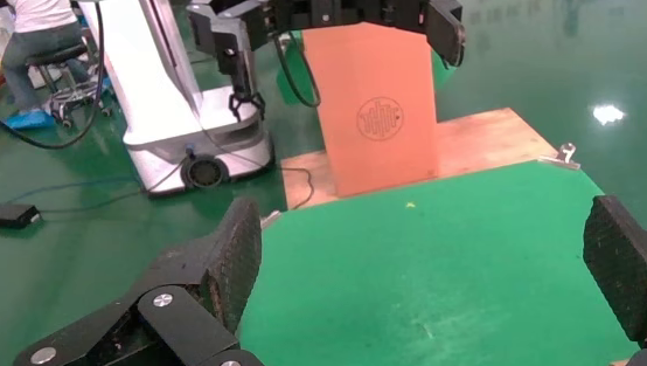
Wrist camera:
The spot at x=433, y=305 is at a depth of 0.66 m.
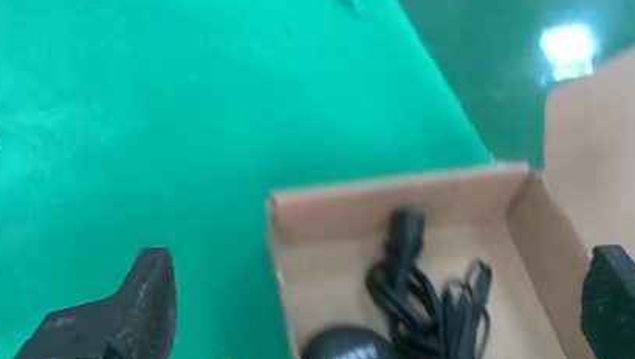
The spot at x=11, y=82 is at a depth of 0.51 m.
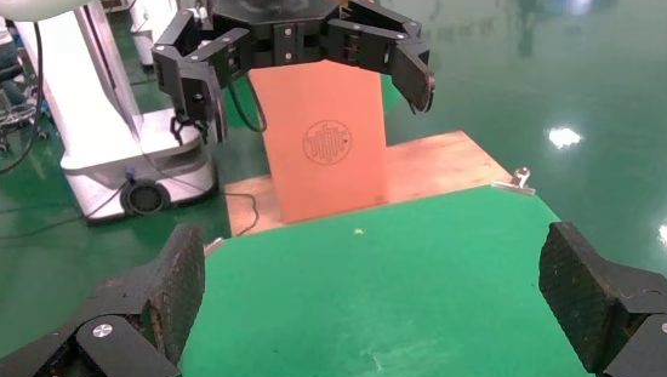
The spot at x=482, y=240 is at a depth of 0.79 m.
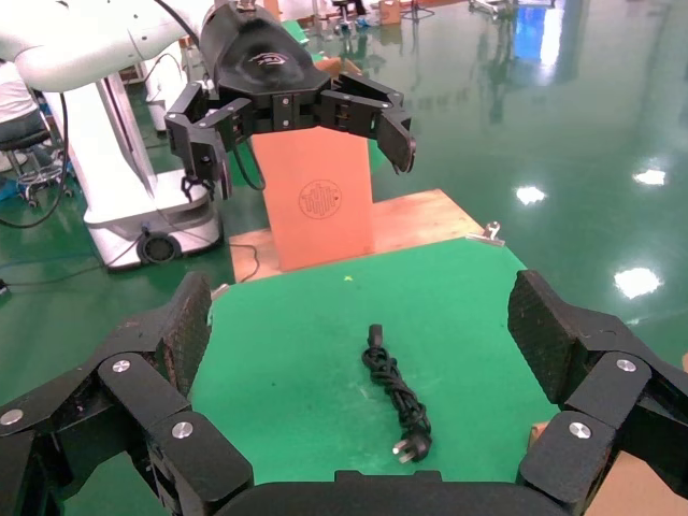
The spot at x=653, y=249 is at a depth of 1.70 m.
